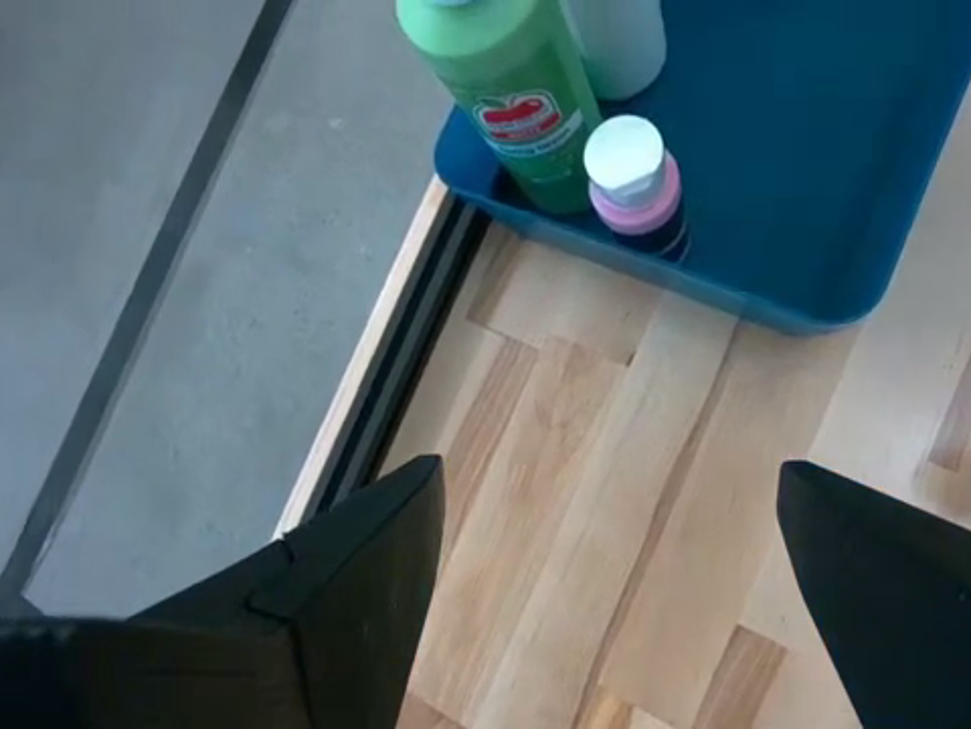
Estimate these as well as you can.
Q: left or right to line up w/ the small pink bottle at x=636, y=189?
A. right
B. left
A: A
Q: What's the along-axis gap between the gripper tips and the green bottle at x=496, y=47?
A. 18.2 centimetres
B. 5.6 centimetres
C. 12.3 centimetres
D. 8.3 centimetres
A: C
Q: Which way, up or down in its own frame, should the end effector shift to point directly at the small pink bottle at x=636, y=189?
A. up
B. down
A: A
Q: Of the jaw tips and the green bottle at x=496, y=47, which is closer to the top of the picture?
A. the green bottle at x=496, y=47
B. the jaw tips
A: A
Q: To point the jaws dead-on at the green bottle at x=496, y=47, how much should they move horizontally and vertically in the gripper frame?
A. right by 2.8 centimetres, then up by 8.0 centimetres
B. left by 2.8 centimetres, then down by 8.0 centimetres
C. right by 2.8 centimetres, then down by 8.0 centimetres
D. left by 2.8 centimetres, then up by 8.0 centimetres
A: D
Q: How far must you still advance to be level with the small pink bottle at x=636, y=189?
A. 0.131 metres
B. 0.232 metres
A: A
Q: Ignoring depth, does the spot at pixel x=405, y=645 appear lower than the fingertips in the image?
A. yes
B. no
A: A
